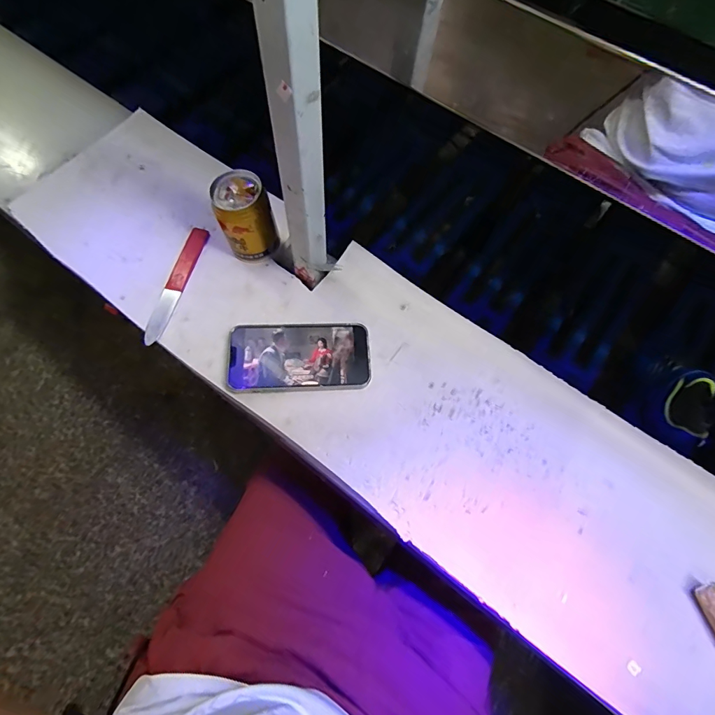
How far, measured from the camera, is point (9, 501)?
3.612 ft

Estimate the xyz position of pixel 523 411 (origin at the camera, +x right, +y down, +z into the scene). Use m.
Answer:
(0.192, 0.062, 0.478)

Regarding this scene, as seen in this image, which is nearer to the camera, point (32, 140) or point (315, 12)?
point (315, 12)

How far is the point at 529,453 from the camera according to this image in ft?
1.50

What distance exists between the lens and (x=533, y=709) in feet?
3.14

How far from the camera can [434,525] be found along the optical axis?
0.43 meters

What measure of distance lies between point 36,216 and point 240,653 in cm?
59.6

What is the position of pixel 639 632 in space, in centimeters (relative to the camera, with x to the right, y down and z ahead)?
(27.0, 26.3, 39.5)

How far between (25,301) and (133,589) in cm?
96.1

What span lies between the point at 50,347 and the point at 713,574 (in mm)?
1578

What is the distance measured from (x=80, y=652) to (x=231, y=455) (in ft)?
1.77

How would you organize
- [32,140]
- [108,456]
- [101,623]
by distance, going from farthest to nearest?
[108,456]
[101,623]
[32,140]

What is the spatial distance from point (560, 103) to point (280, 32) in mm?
599

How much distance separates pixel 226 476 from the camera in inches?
44.40

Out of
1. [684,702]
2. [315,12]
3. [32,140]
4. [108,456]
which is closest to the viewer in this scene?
[315,12]

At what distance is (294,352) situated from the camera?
18.88 inches

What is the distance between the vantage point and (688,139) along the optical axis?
0.60 m

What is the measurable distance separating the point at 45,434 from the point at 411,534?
1169 mm

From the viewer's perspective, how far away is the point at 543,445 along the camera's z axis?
0.46 meters

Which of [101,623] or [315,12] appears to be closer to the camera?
[315,12]

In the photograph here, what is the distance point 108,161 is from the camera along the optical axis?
58.9 centimetres

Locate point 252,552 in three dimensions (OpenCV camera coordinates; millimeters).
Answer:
(-131, 244, 517)

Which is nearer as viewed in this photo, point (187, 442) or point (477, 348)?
point (477, 348)
